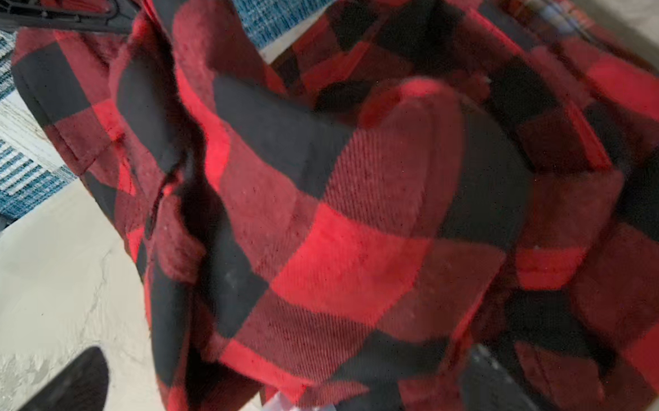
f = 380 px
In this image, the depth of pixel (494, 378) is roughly 9 centimetres.
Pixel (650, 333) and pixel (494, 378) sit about 10 centimetres from each other.
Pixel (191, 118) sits 14 centimetres from the camera.
